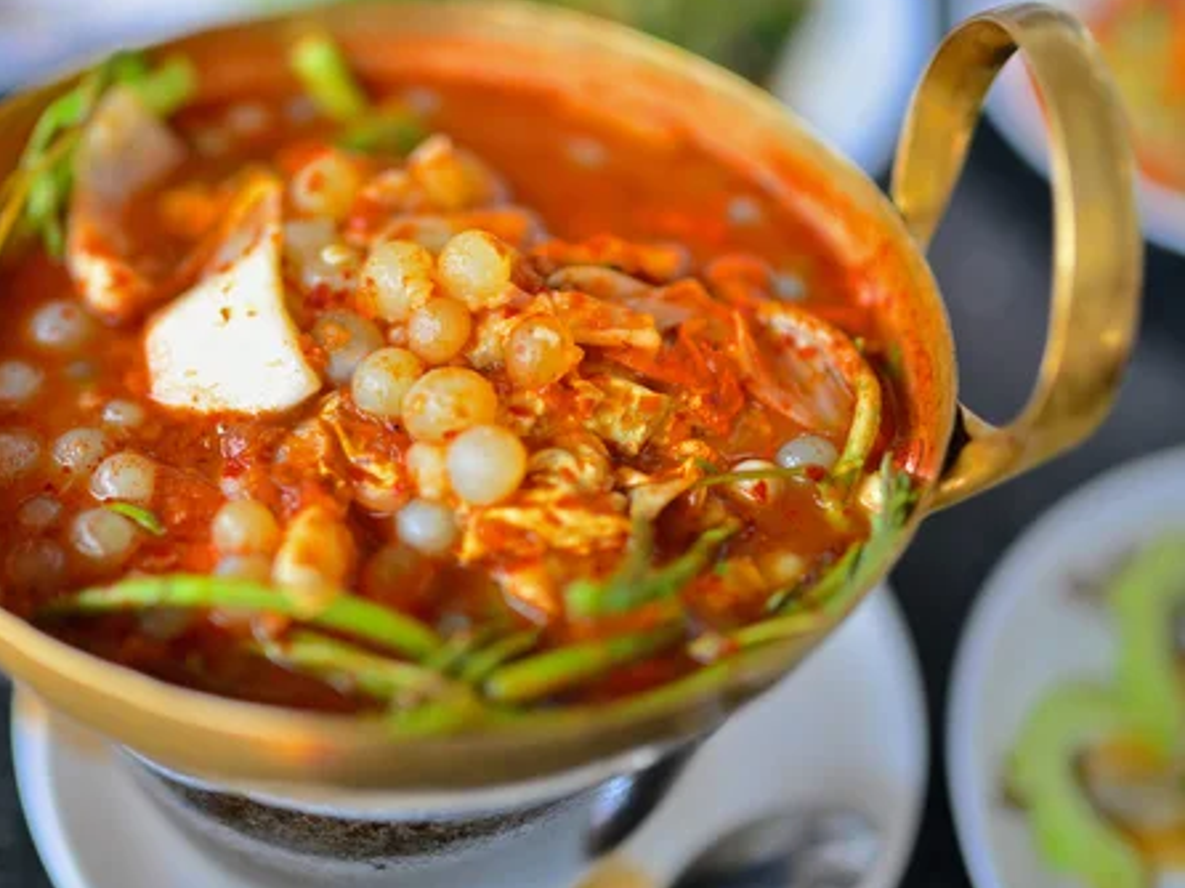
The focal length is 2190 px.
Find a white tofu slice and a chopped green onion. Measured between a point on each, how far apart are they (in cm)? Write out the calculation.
White tofu slice: at (232, 333), depth: about 33.5 cm
Chopped green onion: at (256, 596), depth: about 29.6 cm
Offset in the image plane: about 3.7 cm
Depth offset = 33.5 - 29.6 = 3.9 cm
Total distance = sqrt(offset in the image plane^2 + depth offset^2) = sqrt(3.7^2 + 3.9^2) = 5.4 cm
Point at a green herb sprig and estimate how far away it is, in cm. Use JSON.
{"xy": [35, 198], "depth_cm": 36.4}
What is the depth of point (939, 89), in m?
0.346
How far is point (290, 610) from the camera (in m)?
0.299
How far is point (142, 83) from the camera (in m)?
0.384
